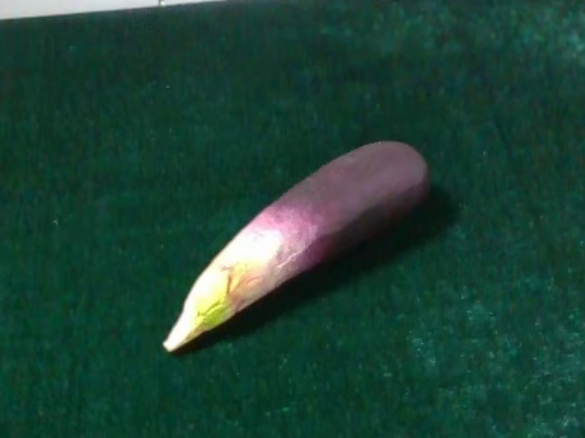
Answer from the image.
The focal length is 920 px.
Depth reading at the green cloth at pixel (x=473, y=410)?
43.8 centimetres
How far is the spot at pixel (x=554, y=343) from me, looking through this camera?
46.5 centimetres
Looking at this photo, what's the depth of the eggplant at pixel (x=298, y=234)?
46.9 centimetres
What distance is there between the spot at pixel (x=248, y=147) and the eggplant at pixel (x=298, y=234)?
11.6 centimetres
